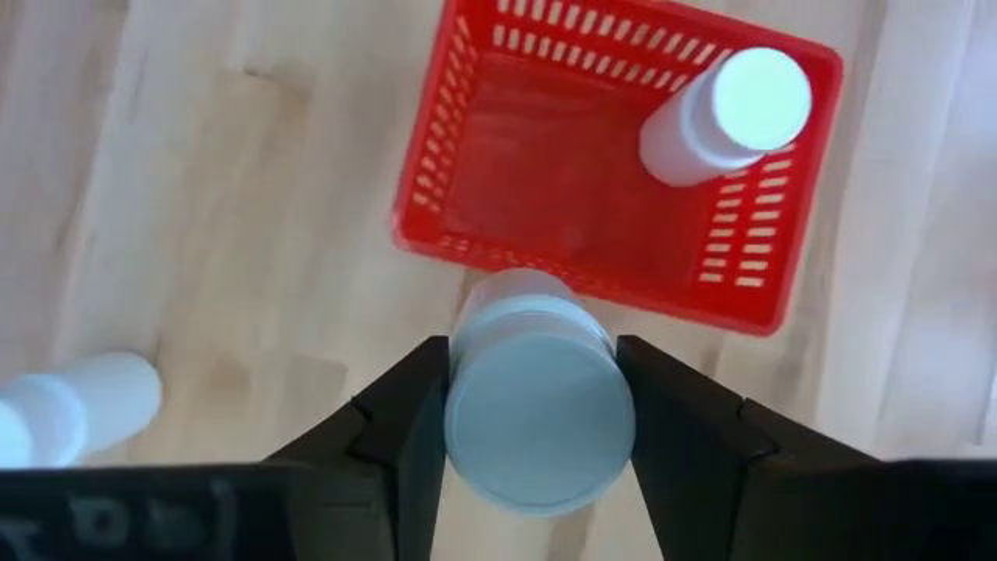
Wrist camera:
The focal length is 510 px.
Moving the red basket at column 531, row 194 over to the round cap at column 764, row 95 requires a horizontal shift in the frame to the right.
The vertical direction in the picture that takes the round cap at column 764, row 95 to the red basket at column 531, row 194 is down.
